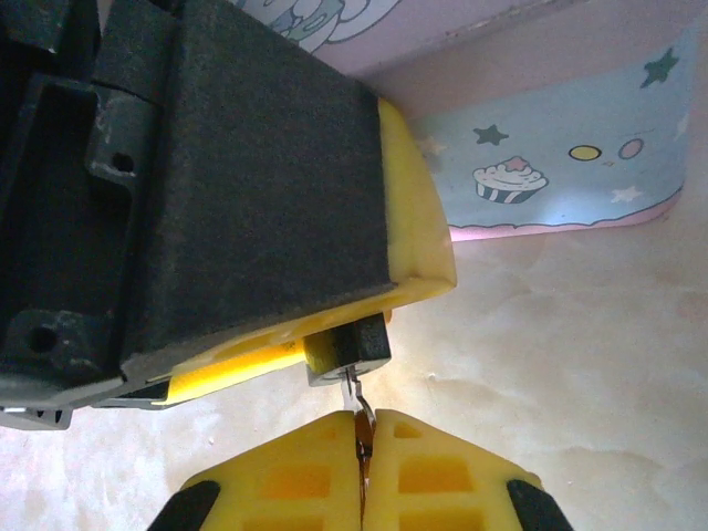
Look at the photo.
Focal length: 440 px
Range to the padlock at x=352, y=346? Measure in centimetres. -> It's 9.0 centimetres away.
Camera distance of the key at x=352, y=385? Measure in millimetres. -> Estimated at 107 millimetres.
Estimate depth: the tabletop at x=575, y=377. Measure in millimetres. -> Looks like 107 millimetres.
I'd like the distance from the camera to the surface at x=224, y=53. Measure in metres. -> It's roughly 0.066 metres from the lens.
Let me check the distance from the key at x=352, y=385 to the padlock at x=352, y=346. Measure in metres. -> I get 0.021 metres.
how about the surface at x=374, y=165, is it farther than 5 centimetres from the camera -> yes
